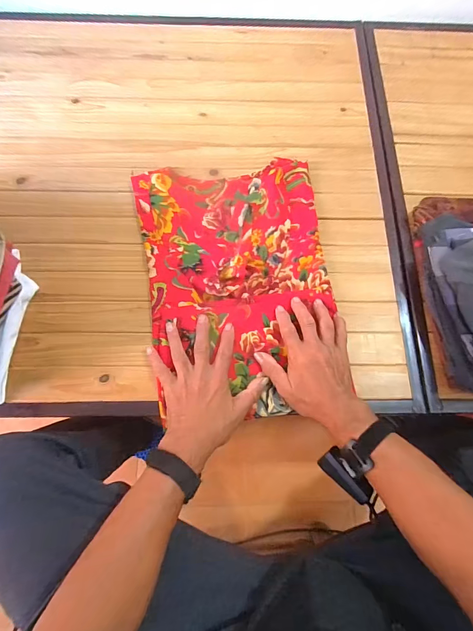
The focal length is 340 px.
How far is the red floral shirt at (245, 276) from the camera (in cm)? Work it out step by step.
Opposite edges: (207, 179), (235, 395)
Actual size ≈ 33.2 cm
Size in the image = √((235 - 207)² + (395 - 179)²) = 218 px
Depth = focal length × actual size / size in the image = 340 × 33.2 / 218 = 51.8 cm
